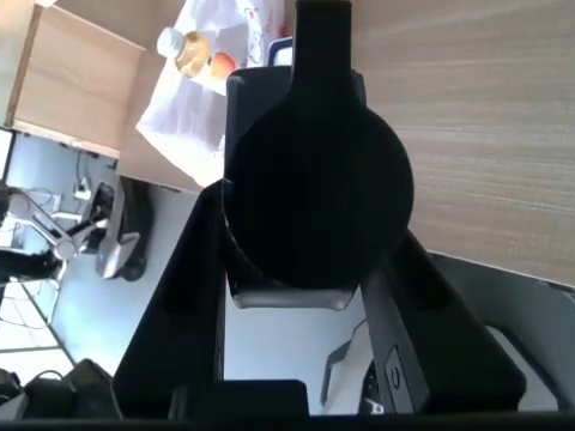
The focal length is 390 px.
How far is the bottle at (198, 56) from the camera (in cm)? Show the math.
Physical size ≈ 6.1 cm
Edges: (185, 76), (209, 40)
Size in pixels = √((209 - 185)² + (76 - 40)²) = 43 px
Depth = focal length × physical size / size in pixels = 390 × 6.1 / 43 = 55.3 cm
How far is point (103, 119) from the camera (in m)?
1.002
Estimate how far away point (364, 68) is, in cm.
51.8
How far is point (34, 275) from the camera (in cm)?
302.5
